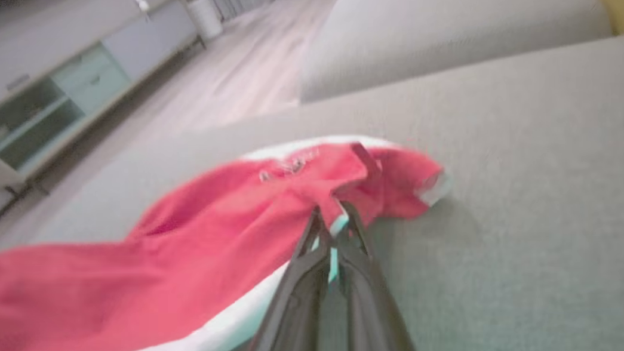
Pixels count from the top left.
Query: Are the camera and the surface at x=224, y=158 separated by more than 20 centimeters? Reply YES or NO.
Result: YES
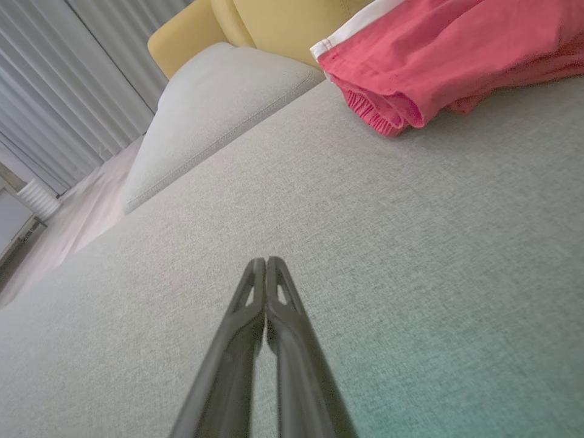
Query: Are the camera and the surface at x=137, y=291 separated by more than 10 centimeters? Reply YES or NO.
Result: YES
